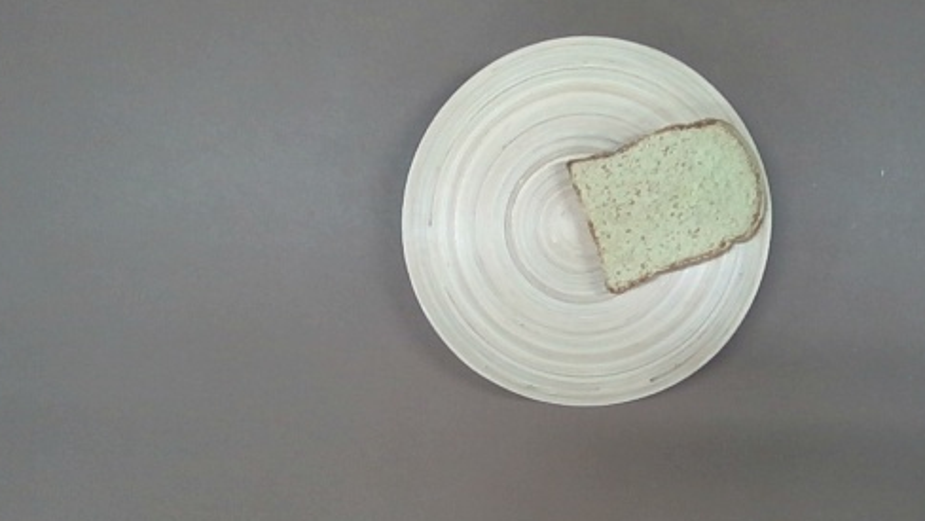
Q: Compared to the plate at pixel 503,260, is the bread at pixel 671,199 more to the left or to the right in this photo?
A: right
Q: Quick check: is the bread at pixel 671,199 less than 71mm wide? Reply YES or NO.
A: NO
